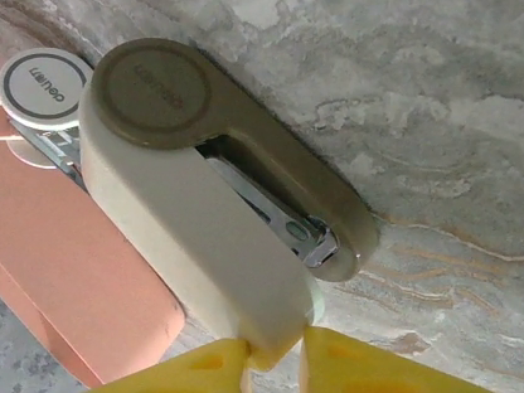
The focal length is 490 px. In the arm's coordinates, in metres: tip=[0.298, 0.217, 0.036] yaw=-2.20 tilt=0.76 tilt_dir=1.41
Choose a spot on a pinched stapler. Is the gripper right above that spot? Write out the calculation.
Pinched stapler: pixel (183, 205)
Spot straight below the gripper: (340, 278)
Offset right in the image: about -0.024 m
Offset up in the image: about 0.022 m
Image right, in the arm's axes = (cos(yaw), sin(yaw)) = (cos(-2.20), sin(-2.20)) = (-0.589, -0.808)
Image up, in the arm's axes = (-sin(yaw), cos(yaw)) = (0.808, -0.589)
Move = offset right * image right + offset up * image up = -0.024 * (-0.589, -0.808) + 0.022 * (0.808, -0.589) = (0.032, 0.006) m
New position = tip + move = (0.298, 0.217) + (0.032, 0.006) = (0.330, 0.223) m
Length of the move = sqrt(0.032^2 + 0.006^2) = 0.033 m
Lined up (within 0.02 m)? 0.033 >= 0.02, so no
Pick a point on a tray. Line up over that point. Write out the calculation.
Tray: pixel (57, 256)
Spot straight below the gripper: (340, 278)
Offset right in the image: about -0.108 m
Offset up in the image: about -0.062 m (as if seen from straight overhead; perspective puts the point's pixel above the landing spot)
Image right, in the arm's axes = (cos(yaw), sin(yaw)) = (cos(-2.20), sin(-2.20)) = (-0.589, -0.808)
Image up, in the arm's axes = (-sin(yaw), cos(yaw)) = (0.808, -0.589)
Move = offset right * image right + offset up * image up = -0.108 * (-0.589, -0.808) + (-0.062) * (0.808, -0.589) = (0.014, 0.124) m
New position = tip + move = (0.298, 0.217) + (0.014, 0.124) = (0.312, 0.341) m
Length of the move = sqrt(0.014^2 + 0.124^2) = 0.125 m
Lined up to begin with (within 0.02 m)? 0.125 >= 0.02, so no
